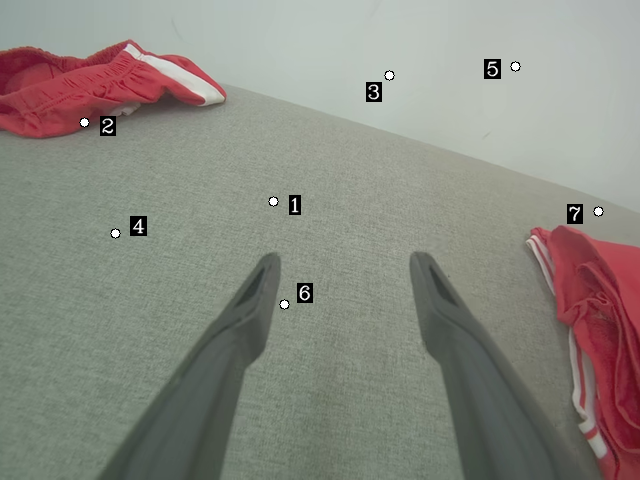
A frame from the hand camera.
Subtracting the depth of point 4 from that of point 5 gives 32.4 cm.
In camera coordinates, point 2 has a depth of 28.1 cm.
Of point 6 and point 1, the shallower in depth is point 6.
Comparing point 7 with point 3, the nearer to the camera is point 7.
